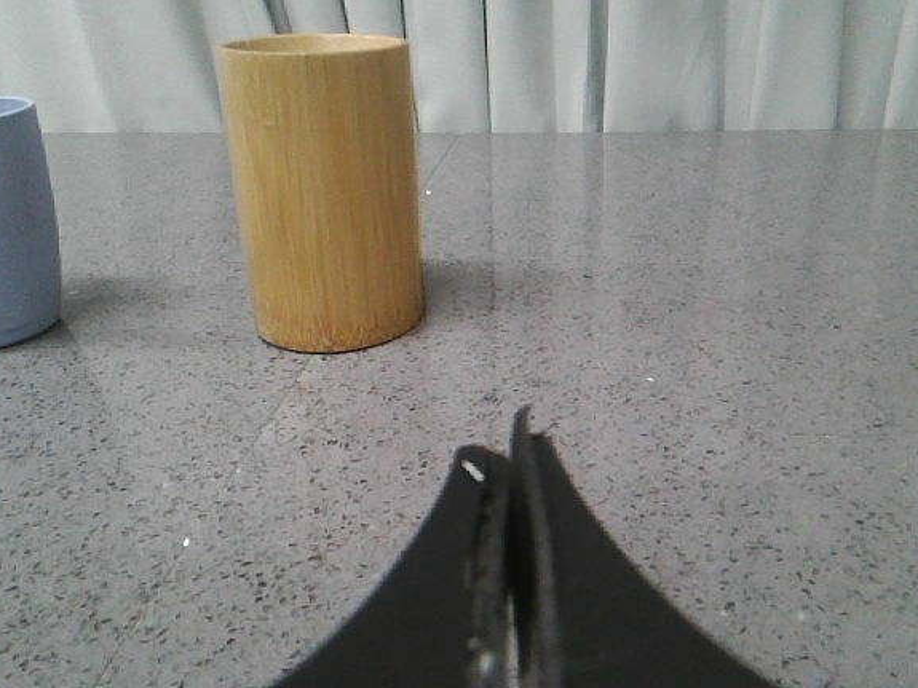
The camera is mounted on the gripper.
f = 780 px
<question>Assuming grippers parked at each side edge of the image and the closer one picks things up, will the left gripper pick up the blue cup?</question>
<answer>yes</answer>
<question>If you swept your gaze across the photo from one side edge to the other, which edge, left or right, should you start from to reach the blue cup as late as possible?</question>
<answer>right</answer>
